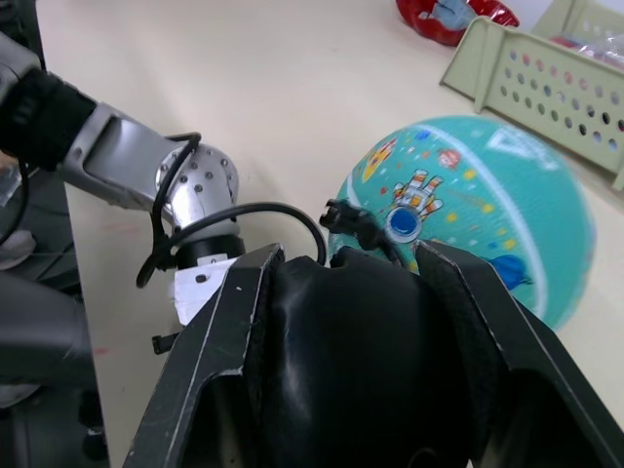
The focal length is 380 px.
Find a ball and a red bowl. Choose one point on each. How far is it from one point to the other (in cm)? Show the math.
Ball: pixel (471, 184), depth ≈ 20.9 cm
Red bowl: pixel (430, 28), depth ≈ 66.6 cm
Offset in the image plane ≈ 35.2 cm
Depth offset = 66.6 - 20.9 = 45.7 cm
Distance = sqrt(offset in the image plane^2 + depth offset^2) = sqrt(35.2^2 + 45.7^2) = 57.7 cm
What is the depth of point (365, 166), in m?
0.256
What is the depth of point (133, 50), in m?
0.549
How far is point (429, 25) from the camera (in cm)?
66.5
